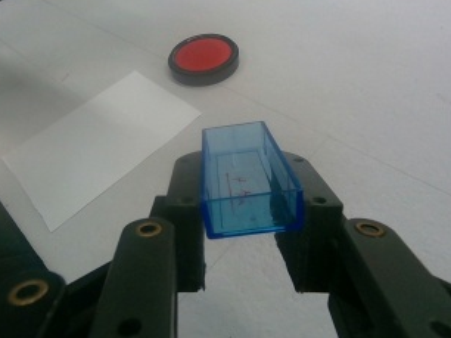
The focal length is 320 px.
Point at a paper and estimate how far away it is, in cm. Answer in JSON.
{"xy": [74, 158], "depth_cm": 26.6}
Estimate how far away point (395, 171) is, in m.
0.213
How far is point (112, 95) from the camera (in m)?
0.311
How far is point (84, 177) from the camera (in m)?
0.251
